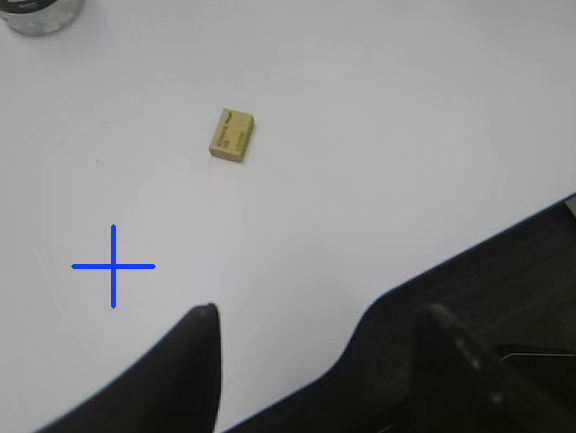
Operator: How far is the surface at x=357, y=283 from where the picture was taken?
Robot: 32.6 cm
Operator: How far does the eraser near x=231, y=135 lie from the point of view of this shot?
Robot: 35.1 cm
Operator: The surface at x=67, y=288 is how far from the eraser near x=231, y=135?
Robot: 13.7 cm
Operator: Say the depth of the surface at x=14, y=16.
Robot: 36.6 cm
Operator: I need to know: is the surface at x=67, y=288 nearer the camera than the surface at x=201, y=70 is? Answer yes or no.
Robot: yes
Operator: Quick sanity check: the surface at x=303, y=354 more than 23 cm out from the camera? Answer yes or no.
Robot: yes
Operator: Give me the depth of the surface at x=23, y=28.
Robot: 37.9 cm
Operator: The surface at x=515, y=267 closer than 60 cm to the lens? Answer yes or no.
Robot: no
